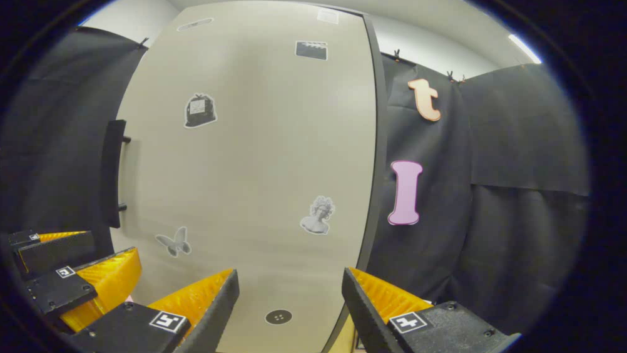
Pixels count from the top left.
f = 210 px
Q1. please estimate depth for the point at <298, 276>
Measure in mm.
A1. around 237 millimetres

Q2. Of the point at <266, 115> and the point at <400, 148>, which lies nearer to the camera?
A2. the point at <266, 115>

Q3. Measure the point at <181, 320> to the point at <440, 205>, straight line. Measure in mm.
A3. around 1105 millimetres

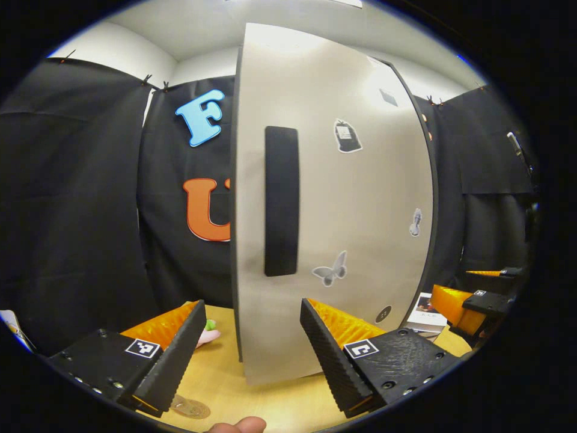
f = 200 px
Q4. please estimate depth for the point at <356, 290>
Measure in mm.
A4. around 274 millimetres

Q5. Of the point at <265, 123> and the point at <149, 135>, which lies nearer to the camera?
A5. the point at <265, 123>

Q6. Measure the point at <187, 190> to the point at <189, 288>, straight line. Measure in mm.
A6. around 520 millimetres

